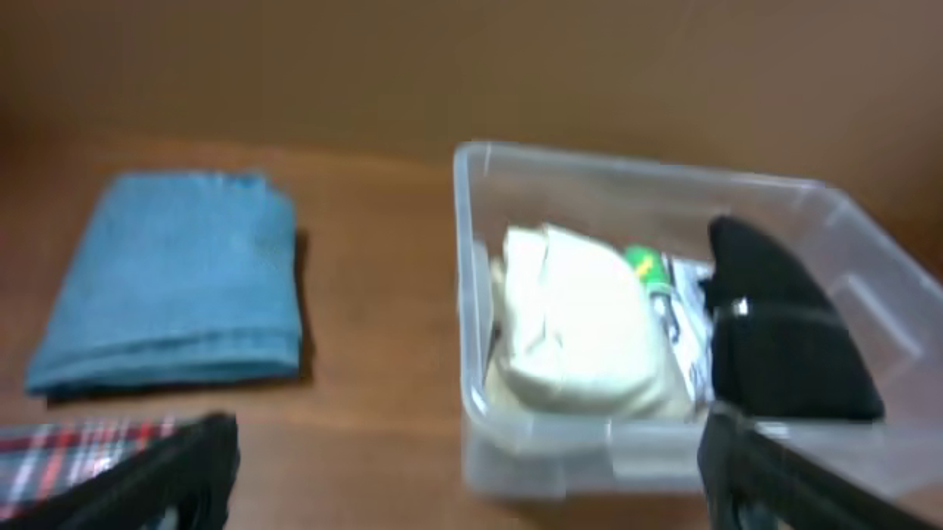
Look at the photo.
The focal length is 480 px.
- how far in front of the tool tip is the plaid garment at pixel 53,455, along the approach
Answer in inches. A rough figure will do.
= 5
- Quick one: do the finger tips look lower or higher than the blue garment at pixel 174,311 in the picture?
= lower
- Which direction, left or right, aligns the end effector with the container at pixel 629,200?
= right
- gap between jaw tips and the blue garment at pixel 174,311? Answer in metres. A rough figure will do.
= 0.35
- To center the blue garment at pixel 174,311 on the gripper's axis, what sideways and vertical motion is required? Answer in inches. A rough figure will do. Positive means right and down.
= [-9, 5]
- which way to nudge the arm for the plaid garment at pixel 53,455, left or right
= left
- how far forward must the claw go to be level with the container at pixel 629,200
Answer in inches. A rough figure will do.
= 15
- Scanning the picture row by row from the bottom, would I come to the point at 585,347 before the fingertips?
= no
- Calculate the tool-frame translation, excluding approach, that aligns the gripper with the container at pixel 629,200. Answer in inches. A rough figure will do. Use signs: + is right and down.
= [6, 3]
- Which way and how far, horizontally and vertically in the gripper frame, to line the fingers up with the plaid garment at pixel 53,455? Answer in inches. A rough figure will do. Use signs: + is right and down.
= [-9, 6]
